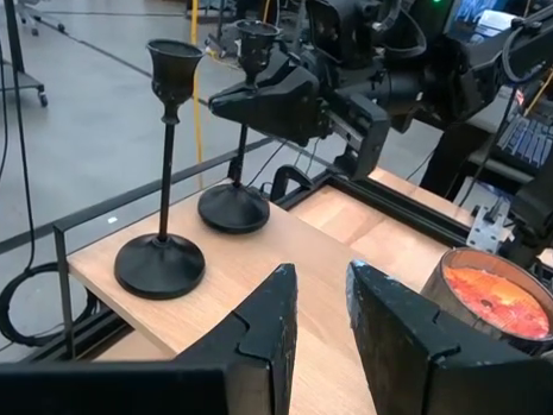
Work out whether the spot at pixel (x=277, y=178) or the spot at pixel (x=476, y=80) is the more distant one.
The spot at pixel (x=277, y=178).
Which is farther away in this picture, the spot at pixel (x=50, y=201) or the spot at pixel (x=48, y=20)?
The spot at pixel (x=48, y=20).
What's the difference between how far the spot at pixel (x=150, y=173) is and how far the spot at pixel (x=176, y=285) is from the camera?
Approx. 195 centimeters.
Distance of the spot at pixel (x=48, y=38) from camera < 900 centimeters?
Yes.
